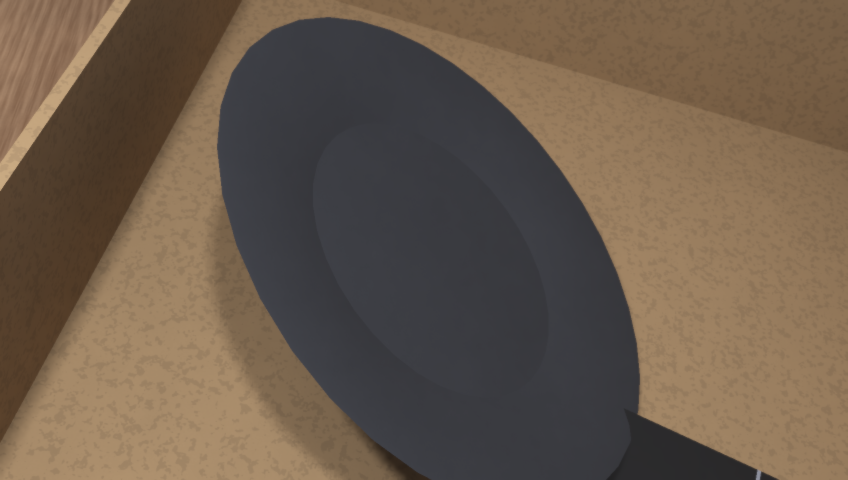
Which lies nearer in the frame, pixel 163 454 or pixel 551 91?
pixel 163 454

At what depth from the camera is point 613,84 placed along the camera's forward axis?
0.613 meters

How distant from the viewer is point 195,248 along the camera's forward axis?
46.1 cm

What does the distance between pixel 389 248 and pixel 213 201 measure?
0.118 m

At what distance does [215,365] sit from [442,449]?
4.69 inches

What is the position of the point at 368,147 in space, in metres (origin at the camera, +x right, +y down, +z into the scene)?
(-0.024, -0.040, 0.432)

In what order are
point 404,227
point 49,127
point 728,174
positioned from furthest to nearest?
point 728,174 → point 404,227 → point 49,127

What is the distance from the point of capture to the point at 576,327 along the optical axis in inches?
18.16

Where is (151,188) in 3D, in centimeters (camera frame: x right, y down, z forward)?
(-13.1, -2.5, 47.9)

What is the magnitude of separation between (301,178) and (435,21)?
0.249 metres

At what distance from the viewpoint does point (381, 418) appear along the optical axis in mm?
341

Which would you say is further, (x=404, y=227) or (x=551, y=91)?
(x=551, y=91)

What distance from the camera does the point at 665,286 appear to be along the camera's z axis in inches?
20.11

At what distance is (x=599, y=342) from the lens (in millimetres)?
463

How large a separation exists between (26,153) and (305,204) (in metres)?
0.103

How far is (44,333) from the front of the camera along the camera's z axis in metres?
0.396

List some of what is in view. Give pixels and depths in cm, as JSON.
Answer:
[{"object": "plate", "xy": [426, 257], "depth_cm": 42.0}]

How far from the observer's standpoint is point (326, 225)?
387 mm
